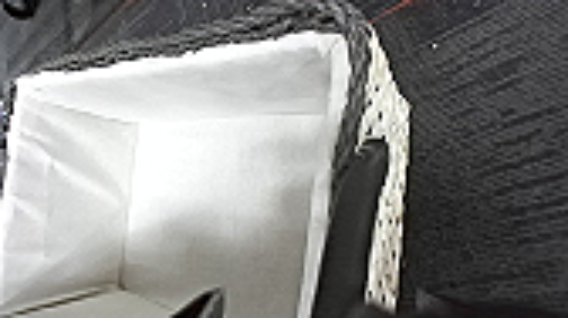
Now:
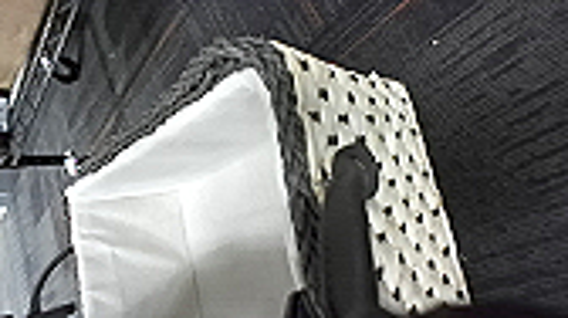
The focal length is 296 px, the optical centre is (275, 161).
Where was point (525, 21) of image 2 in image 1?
[531, 41]
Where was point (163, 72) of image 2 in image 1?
[130, 28]
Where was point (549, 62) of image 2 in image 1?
[548, 87]
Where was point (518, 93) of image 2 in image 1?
[511, 113]
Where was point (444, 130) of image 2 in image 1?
[427, 140]
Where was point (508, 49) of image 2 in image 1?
[508, 66]
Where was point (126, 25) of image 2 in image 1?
out of view
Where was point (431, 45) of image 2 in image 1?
[429, 48]
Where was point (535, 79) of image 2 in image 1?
[531, 102]
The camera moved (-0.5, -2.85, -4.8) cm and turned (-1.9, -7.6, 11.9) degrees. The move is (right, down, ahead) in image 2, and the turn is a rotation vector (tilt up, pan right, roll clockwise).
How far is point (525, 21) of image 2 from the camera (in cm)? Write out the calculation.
In image 1: (531, 41)
Lens distortion: small
With the camera's turn undone = (531, 41) rotated by (1.9, 7.6, -11.9) degrees = (576, -50)
Parallax in y = -50 - 21 = -71 px
Pixels from centre = -50 - 161 = -211 px
Depth = (focal length · move down - pixels from centre · move ahead) / parallax = (296 · (-2.85) - (-211) · (-4.8)) / (-71) = (-843.6 - 1012.8) / (-71) = -1856.4 / (-71) = 26.1 cm
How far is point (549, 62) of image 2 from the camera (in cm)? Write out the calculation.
In image 1: (548, 87)
Lens distortion: small
With the camera's turn undone = (548, 87) rotated by (1.9, 7.6, -11.9) degrees = (608, -3)
Parallax in y = -3 - 62 = -65 px
Pixels from centre = -3 - 161 = -164 px
Depth = (focal length · move down - pixels from centre · move ahead) / parallax = (296 · (-2.85) - (-164) · (-4.8)) / (-65) = (-843.6 - 787.2) / (-65) = -1630.8 / (-65) = 25.1 cm
